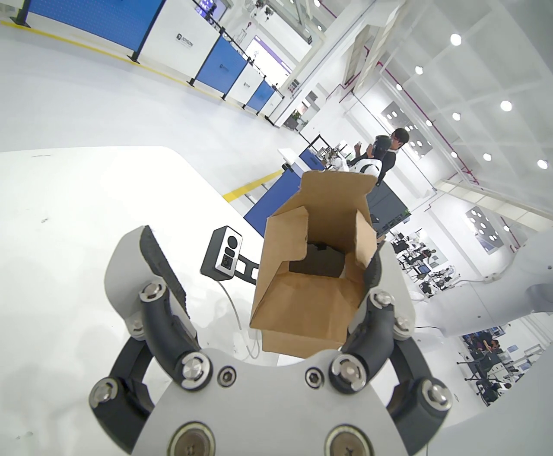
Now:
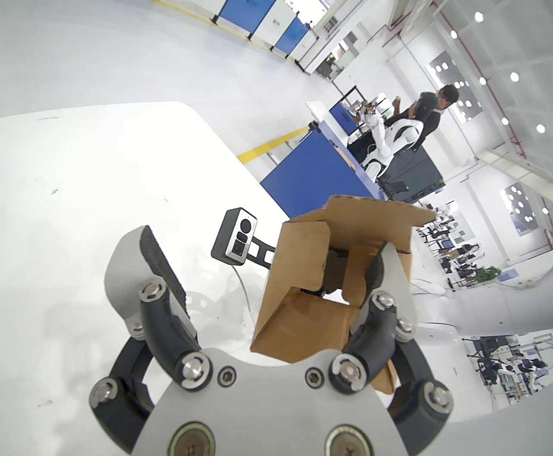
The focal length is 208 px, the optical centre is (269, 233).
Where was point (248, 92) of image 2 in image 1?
[225, 142]
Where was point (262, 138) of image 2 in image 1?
[240, 181]
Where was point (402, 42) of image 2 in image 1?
[355, 97]
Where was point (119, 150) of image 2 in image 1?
[108, 186]
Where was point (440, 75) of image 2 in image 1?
[391, 122]
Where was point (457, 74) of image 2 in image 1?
[406, 120]
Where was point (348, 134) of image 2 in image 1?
hidden
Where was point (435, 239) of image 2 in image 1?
[411, 265]
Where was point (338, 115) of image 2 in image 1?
[307, 159]
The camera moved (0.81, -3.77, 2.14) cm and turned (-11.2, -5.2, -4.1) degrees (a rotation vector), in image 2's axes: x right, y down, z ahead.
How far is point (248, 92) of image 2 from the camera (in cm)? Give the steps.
In image 1: (225, 142)
Lens distortion: small
Corrected for the turn = (225, 142) rotated by (11.2, 5.2, 4.1) degrees = (249, 87)
Disparity in y = 87 − 92 = -5 px, too small to triangulate
Estimated depth ≈ 289.7 cm
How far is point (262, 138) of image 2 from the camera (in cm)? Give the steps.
In image 1: (240, 181)
Lens distortion: small
Corrected for the turn = (240, 181) rotated by (11.2, 5.2, 4.1) degrees = (263, 134)
Disparity in y = 134 − 138 = -4 px, too small to triangulate
Estimated depth ≈ 250.5 cm
